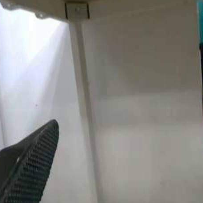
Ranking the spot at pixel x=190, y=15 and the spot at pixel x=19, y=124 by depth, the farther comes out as the spot at pixel x=19, y=124.
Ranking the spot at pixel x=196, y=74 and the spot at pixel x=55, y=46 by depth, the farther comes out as the spot at pixel x=55, y=46.
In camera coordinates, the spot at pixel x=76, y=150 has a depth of 38.0 inches.
